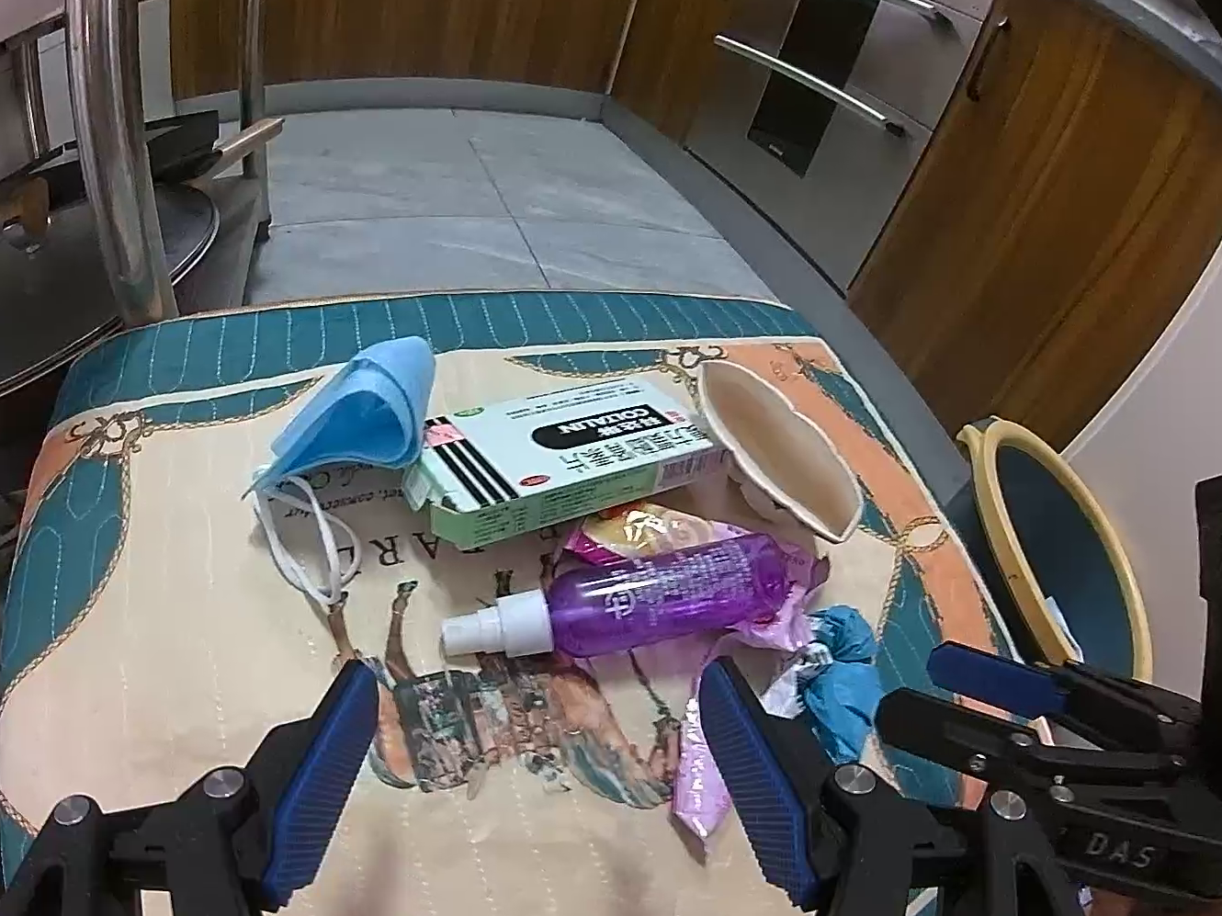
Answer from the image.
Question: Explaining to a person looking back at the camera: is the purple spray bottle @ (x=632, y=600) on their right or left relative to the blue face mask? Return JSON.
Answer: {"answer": "left"}

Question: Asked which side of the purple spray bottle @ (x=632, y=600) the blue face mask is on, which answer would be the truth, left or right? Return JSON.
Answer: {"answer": "left"}

